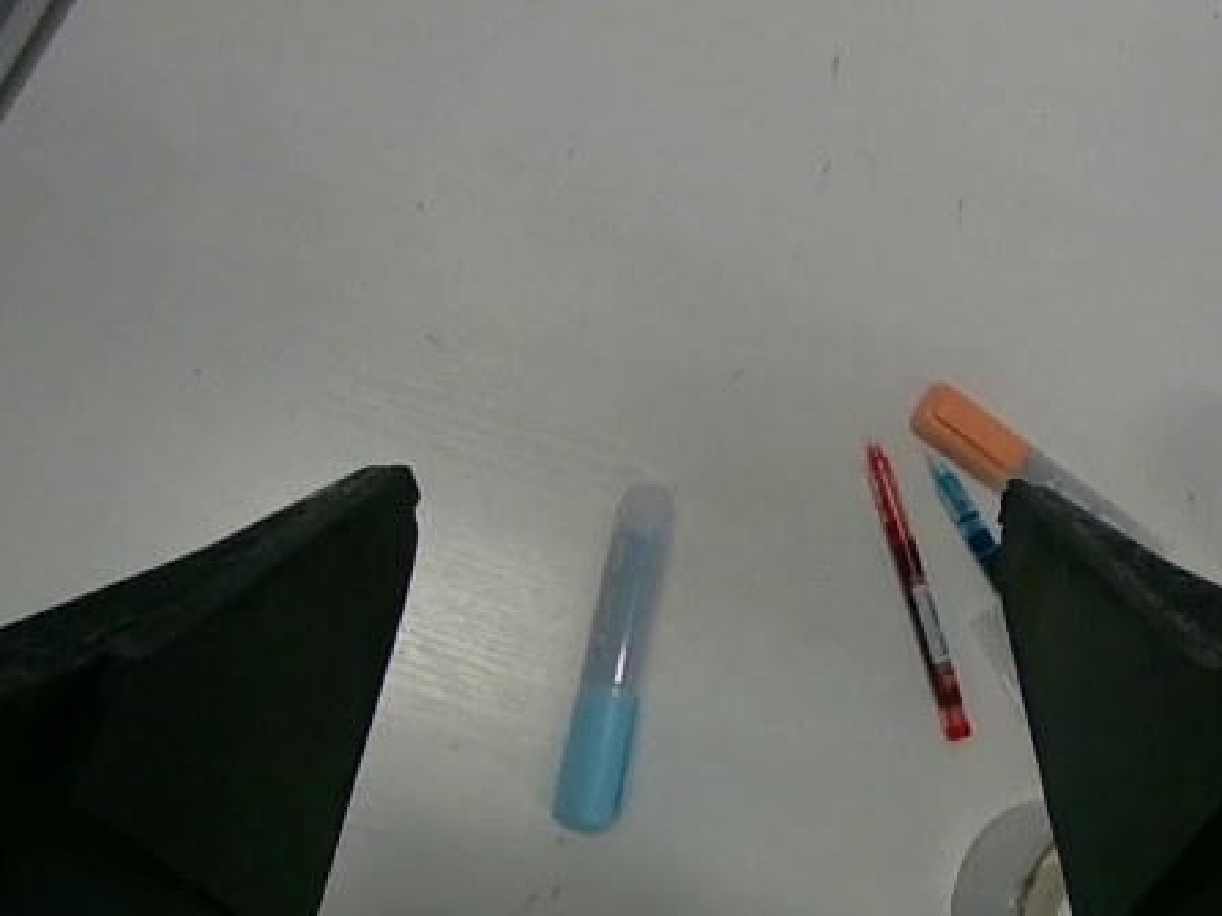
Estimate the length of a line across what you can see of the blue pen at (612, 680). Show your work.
Real span ~ 12.1 cm
Opposite edges: (581, 829), (655, 484)
Apparent span = sqrt((655 - 581)**2 + (829 - 484)**2) = 353 px
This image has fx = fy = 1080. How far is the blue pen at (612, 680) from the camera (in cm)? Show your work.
Distance from the camera = focal length * real span / apparent span = 1080 * 12.1 / 353 = 37.0 cm
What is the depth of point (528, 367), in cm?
40.8
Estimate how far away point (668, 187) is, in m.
0.448
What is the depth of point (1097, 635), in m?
0.106
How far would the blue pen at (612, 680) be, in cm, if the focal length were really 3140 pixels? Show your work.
Distance from the camera = focal length * real span / apparent span = 3140 * 12.1 / 353 = 107.6 cm
